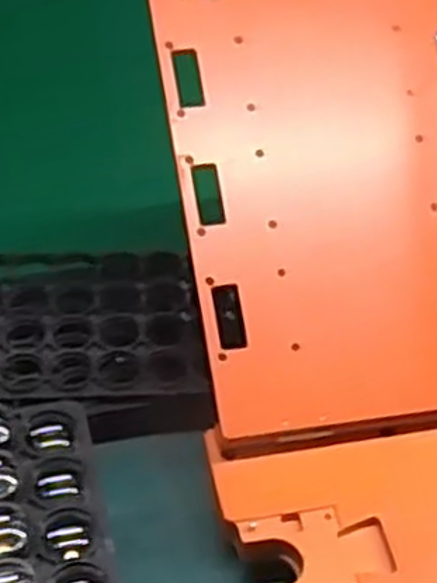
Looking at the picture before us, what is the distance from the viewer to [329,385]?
42.8 cm

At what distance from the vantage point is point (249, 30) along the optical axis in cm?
48.0

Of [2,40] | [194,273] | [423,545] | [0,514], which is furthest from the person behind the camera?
[2,40]

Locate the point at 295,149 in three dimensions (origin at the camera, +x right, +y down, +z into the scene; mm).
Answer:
(37, -66, 463)

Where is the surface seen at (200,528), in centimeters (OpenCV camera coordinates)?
(-0.9, 11.3, 44.0)

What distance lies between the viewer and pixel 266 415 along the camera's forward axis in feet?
1.380

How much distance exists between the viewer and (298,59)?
0.478 meters

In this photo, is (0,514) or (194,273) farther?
(194,273)

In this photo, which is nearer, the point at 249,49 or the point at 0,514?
the point at 0,514

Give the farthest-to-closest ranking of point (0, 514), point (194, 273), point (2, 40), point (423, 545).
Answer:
point (2, 40) → point (194, 273) → point (423, 545) → point (0, 514)

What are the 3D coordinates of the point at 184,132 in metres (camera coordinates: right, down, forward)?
(-0.016, -0.073, 0.456)

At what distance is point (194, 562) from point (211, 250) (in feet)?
0.472

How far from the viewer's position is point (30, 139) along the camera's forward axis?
93.3 centimetres

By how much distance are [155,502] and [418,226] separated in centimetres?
18.2

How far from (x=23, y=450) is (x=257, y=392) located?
115 mm

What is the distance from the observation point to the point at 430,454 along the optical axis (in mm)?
431

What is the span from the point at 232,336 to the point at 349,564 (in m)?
0.114

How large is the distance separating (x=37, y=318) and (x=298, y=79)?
17.5 centimetres

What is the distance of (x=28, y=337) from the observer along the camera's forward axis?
0.475 meters

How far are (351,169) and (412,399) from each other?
11.5 cm

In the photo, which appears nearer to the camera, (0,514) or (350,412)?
(0,514)

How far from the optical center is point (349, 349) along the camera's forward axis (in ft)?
1.419

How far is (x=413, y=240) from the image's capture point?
1.484ft
